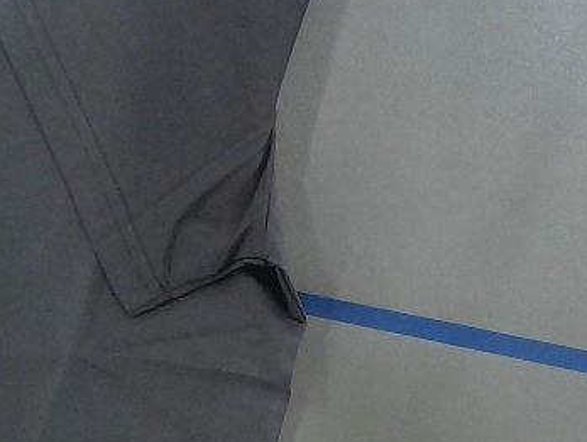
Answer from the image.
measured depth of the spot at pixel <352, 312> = 36.1 cm.
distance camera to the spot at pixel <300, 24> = 37.5 cm.
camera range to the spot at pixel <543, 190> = 35.2 cm.
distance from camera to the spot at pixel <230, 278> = 36.9 cm.
